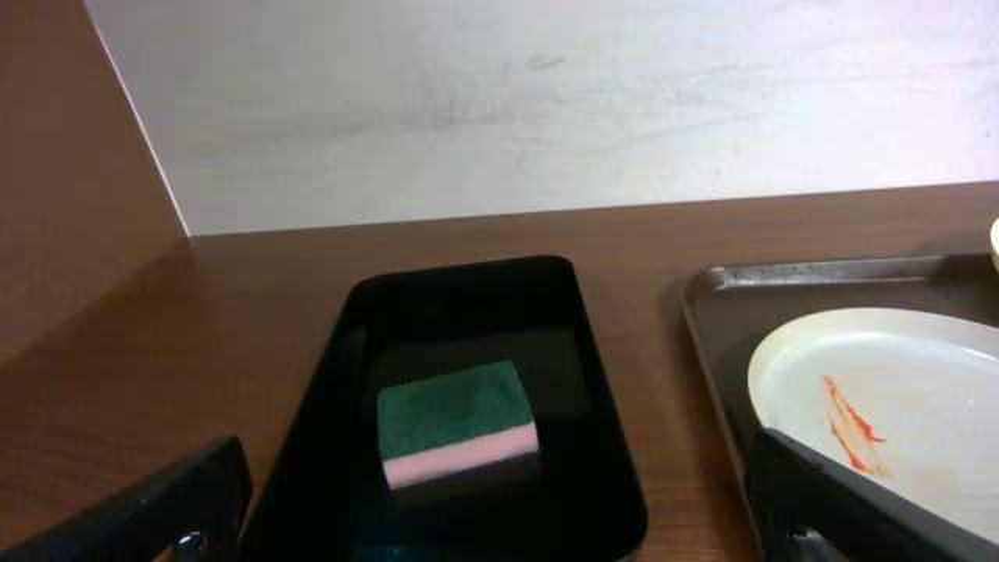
1. Camera view: the tray located at (718, 334) left or right of the gripper? Reply in plain English.
Measured against the claw, the tray located at (718, 334) lies right.
2. Need depth of the tray located at (718, 334) from the camera. Measure in cm. Reply in plain English.
The tray located at (718, 334) lies at roughly 37.7cm from the camera.
